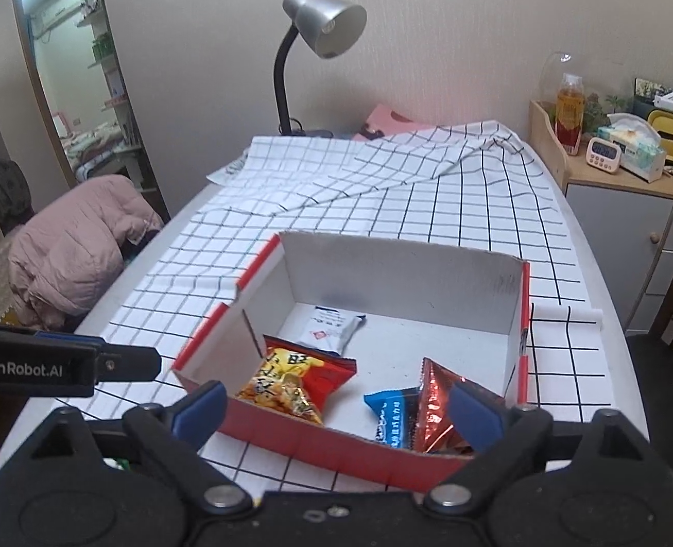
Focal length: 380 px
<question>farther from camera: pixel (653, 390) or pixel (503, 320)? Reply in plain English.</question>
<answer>That would be pixel (653, 390).</answer>
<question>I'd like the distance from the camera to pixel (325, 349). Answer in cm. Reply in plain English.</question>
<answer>Close to 41.0 centimeters.</answer>
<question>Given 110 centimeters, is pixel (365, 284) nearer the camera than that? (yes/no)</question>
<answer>Yes</answer>
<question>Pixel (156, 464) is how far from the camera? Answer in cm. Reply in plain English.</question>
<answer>It's roughly 6.4 centimeters from the lens.</answer>
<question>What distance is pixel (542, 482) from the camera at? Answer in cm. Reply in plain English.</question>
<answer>Roughly 5.3 centimeters from the viewpoint.</answer>
